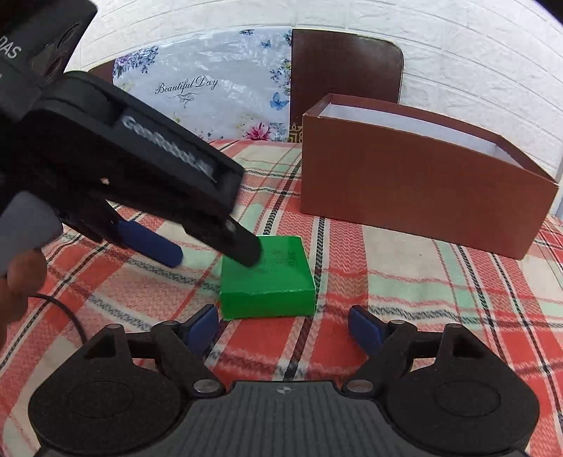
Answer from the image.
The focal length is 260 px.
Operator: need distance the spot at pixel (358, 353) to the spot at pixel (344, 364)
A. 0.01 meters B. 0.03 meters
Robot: A
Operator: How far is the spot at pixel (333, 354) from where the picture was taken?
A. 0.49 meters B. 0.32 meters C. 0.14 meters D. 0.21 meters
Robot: C
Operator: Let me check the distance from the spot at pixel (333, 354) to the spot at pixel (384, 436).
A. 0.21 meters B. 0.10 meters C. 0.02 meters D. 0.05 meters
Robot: B
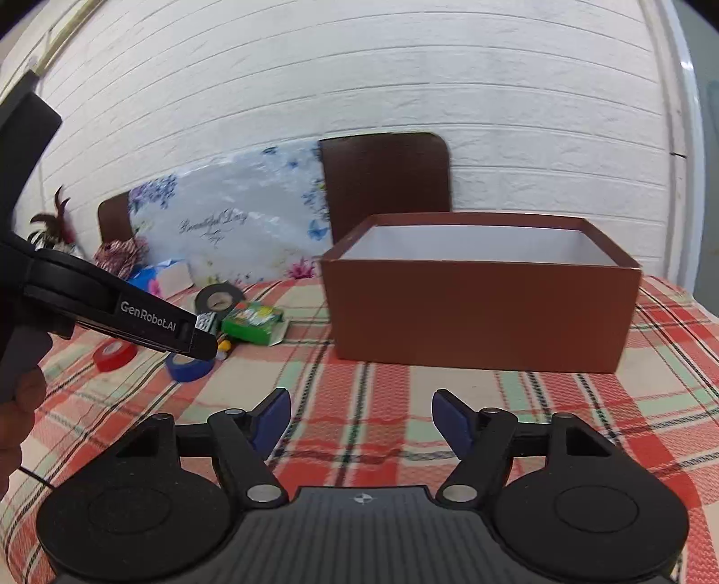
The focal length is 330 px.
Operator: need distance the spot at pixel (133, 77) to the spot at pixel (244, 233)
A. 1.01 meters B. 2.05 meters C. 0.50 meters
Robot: C
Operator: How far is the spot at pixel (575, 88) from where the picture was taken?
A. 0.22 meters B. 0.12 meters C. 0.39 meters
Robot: C
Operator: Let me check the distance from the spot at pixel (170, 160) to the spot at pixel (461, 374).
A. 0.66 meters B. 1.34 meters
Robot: A
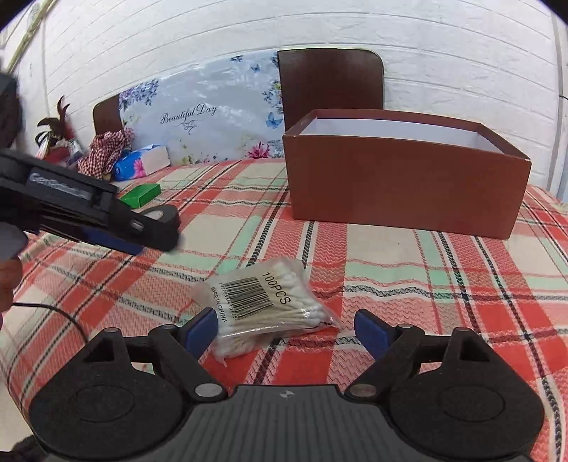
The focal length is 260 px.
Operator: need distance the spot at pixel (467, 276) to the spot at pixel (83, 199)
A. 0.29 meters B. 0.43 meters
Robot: A
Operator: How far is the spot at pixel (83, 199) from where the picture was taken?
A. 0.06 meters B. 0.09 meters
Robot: B
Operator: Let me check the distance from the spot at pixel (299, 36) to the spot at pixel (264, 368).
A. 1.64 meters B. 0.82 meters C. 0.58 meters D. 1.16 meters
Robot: C
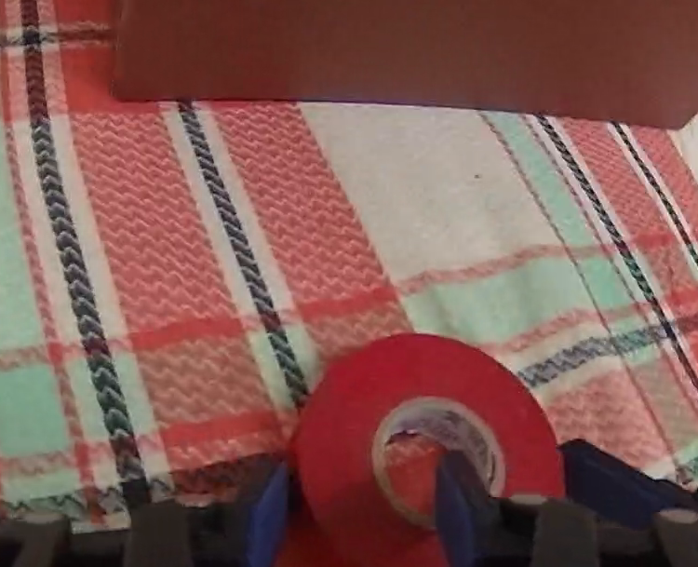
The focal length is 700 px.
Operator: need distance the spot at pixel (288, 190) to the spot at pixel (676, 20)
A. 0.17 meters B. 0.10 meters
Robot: A
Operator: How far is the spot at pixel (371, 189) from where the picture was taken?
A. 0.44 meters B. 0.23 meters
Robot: B
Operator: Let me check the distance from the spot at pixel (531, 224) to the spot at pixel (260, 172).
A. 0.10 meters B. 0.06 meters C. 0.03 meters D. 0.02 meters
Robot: A
